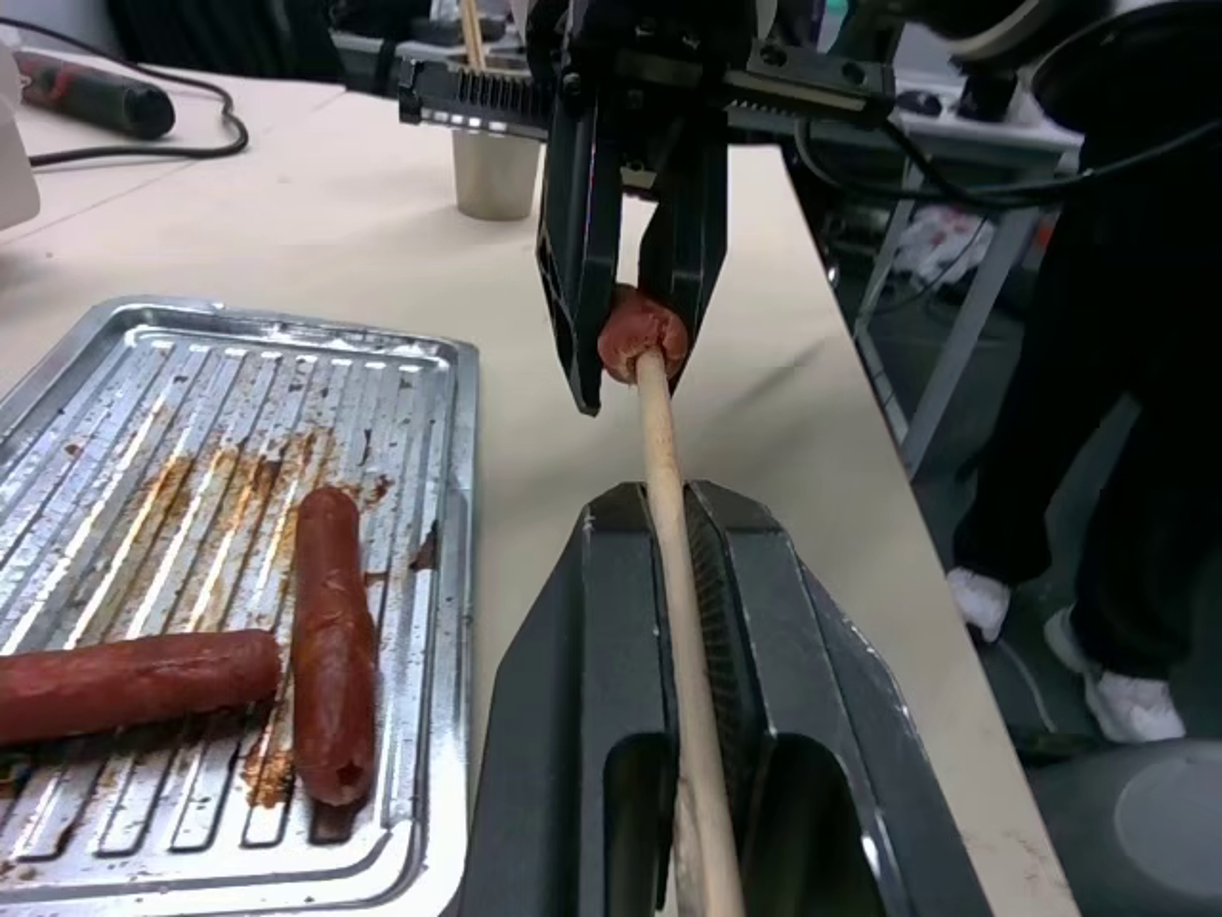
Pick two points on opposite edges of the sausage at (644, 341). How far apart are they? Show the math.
Actual size ≈ 1.7 cm
Endpoints: (603, 325), (686, 359)
Size in the image = √((686 − 603)² + (359 − 325)²) = 90 px
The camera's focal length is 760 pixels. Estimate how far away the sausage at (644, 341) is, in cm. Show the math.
Depth = focal length × actual size ÷ size in the image = 760 × 1.7 ÷ 90 = 14.4 cm
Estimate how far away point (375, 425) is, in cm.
25.1
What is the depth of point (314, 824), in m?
0.14
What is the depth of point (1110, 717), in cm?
115.4
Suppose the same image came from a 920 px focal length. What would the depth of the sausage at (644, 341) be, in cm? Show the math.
Depth = focal length × actual size ÷ size in the image = 920 × 1.7 ÷ 90 = 17.4 cm
